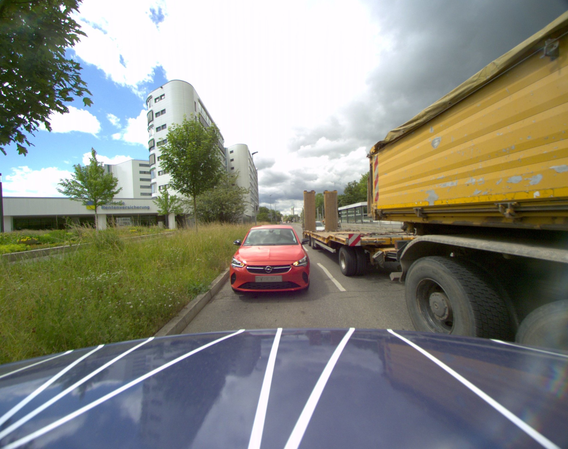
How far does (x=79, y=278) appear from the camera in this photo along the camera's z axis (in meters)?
4.81

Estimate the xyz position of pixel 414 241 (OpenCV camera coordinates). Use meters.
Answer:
(1.70, 0.22, 2.82)

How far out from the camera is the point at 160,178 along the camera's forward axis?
4712cm

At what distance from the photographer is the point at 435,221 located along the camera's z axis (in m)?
2.26

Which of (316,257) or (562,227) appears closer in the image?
(562,227)

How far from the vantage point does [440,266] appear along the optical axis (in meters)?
2.87

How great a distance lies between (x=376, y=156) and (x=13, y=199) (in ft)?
145

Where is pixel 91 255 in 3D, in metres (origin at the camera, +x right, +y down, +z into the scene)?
(-5.57, 0.88, 6.08)

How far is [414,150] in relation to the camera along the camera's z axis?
2.43m

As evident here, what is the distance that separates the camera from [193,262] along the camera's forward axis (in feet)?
20.2

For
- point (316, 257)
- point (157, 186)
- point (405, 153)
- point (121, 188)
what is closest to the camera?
point (405, 153)

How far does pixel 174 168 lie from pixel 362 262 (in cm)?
1005

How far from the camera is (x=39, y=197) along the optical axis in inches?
1131

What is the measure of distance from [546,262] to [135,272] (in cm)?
666

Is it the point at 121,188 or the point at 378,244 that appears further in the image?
the point at 121,188

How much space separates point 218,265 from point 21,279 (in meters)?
4.33

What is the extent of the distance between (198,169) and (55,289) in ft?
23.4

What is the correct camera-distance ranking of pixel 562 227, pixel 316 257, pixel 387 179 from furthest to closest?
pixel 316 257 > pixel 387 179 > pixel 562 227

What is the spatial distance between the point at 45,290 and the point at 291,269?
14.9 feet

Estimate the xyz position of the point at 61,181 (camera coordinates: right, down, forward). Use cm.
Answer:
(-1525, -297, 1432)

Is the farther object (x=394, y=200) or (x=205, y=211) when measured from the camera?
(x=205, y=211)

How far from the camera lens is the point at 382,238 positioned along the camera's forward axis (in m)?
6.14

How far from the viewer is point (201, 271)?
213 inches
